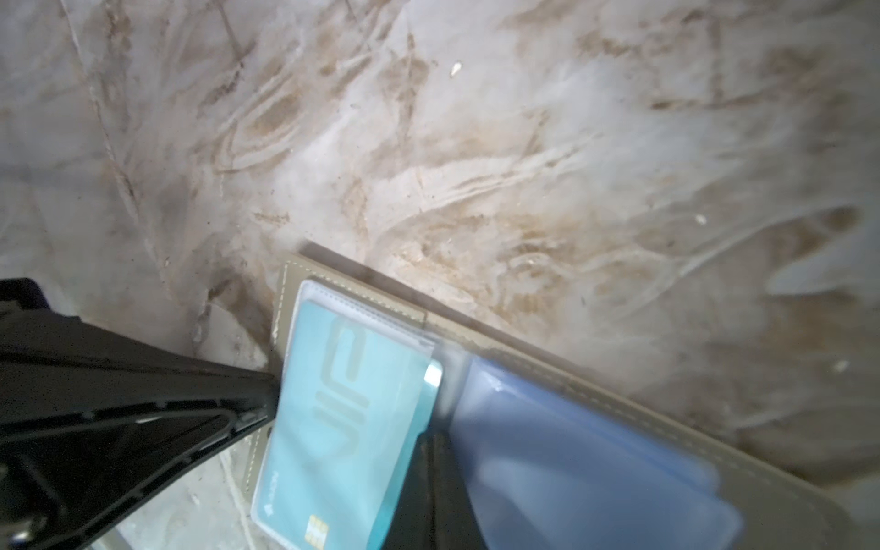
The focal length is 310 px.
**Question:** Is it wrong to say the teal card at (343, 404) isn't to the right of the blue card at (571, 453)?
**Answer:** no

**Question:** If the image were mistakenly rotated a full 360 degrees, which side of centre would the grey-taupe card holder at (619, 395) land on, right or left?
**Answer:** right

**Question:** Were the wrist camera rolled upside down about its lens axis, would the blue card at (571, 453) show up to the left or right of the teal card at (343, 404)?
**Answer:** left

